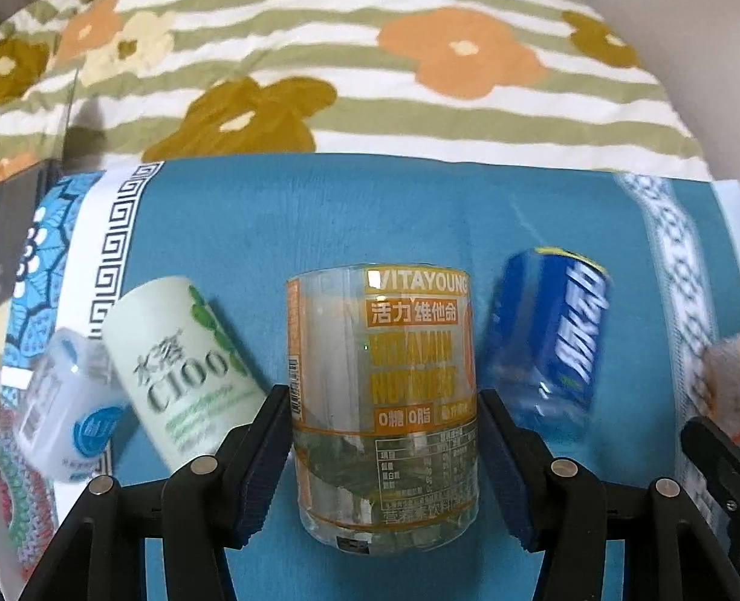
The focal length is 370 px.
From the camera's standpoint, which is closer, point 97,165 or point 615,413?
point 615,413

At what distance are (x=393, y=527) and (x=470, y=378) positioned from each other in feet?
0.152

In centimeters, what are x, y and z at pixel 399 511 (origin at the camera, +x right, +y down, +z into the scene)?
(0.7, 5.4, 8.4)

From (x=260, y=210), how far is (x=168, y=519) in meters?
0.202

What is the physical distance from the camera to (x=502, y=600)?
164 millimetres

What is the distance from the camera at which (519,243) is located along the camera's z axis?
0.228 metres

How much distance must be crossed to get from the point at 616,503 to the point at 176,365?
0.522 feet

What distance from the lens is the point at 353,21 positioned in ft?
1.749

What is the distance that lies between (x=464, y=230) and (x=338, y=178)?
0.291ft

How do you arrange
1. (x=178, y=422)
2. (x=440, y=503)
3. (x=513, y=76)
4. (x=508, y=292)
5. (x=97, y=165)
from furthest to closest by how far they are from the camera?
(x=513, y=76) > (x=97, y=165) > (x=508, y=292) > (x=178, y=422) > (x=440, y=503)

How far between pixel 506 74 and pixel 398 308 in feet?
2.012

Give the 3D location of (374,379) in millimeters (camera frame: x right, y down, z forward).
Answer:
(1, 19, 88)

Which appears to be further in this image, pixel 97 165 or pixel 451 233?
pixel 97 165

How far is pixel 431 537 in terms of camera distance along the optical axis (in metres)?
0.083

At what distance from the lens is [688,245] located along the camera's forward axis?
0.779 feet

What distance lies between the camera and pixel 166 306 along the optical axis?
0.499 feet

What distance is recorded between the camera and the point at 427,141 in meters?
0.470

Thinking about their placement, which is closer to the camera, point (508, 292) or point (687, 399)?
point (508, 292)

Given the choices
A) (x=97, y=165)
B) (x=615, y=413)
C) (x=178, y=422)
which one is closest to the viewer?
(x=178, y=422)

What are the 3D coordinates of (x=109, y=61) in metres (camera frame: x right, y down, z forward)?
(-0.558, -0.500, 0.517)

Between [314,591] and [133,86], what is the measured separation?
767 millimetres

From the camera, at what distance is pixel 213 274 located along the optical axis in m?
0.214

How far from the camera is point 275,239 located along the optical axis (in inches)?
8.74
